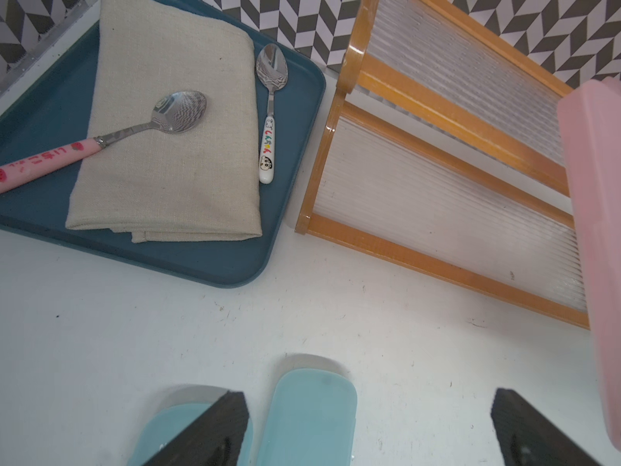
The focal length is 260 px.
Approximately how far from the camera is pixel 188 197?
0.278m

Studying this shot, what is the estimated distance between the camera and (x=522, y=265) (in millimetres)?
350

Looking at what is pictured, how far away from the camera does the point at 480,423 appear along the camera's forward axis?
0.844ft

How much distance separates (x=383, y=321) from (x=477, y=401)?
0.143 m

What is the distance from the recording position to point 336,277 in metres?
0.294

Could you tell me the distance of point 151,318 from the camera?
25.0cm

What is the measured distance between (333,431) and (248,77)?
1.245ft

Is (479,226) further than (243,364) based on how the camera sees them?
Yes

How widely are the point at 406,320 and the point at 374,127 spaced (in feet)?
0.812

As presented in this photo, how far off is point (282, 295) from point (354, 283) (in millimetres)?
82

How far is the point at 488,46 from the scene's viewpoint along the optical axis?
0.232 meters

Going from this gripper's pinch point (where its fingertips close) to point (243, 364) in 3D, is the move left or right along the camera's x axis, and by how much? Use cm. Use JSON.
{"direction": "left", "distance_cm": 7.7}

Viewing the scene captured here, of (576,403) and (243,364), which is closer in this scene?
(243,364)

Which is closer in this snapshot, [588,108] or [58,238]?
[588,108]

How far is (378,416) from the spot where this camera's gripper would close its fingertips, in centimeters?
20.1

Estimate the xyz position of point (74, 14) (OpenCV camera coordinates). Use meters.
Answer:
(-0.266, -0.235, 0.377)

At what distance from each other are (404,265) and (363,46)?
0.212 meters

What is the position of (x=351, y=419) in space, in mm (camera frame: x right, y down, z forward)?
(39, 167, 236)

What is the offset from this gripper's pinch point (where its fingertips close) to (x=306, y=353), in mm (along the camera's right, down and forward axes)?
(-19, 57, 168)

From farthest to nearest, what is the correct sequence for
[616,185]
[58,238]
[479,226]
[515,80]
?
[479,226] → [58,238] → [515,80] → [616,185]

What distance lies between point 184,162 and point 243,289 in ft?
0.449

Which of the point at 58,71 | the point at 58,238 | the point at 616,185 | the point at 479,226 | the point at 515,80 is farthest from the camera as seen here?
the point at 479,226

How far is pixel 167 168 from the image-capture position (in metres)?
0.291

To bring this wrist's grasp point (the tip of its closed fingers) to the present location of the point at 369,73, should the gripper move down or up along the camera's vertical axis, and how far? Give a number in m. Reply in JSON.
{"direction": "up", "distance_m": 0.151}

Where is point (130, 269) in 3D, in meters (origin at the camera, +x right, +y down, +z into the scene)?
(-0.156, 0.032, 0.264)

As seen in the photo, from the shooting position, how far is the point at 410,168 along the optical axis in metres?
0.365

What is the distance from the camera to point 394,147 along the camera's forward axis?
369mm
